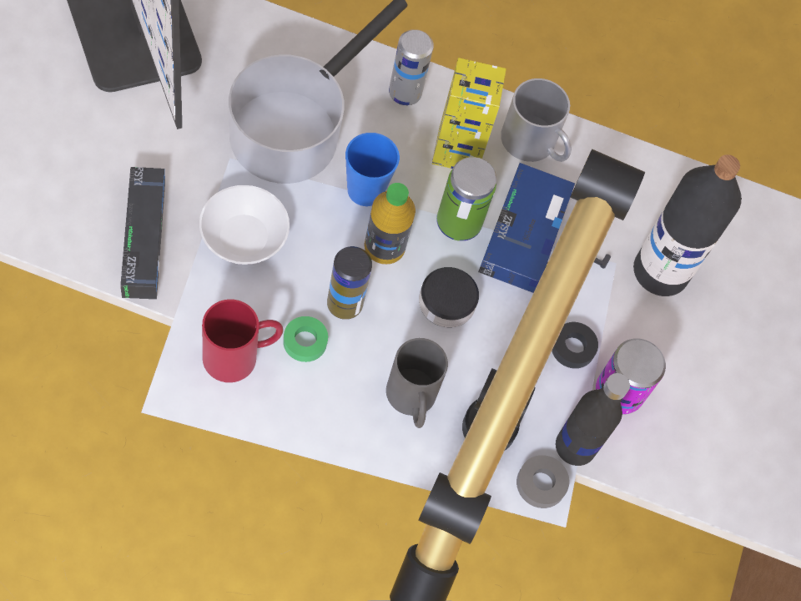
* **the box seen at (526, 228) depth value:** 2.1 m
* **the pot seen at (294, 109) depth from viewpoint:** 2.2 m
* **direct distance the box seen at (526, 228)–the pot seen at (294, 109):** 0.4 m
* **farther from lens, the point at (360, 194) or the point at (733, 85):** The point at (733, 85)
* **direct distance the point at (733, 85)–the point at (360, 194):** 1.3 m
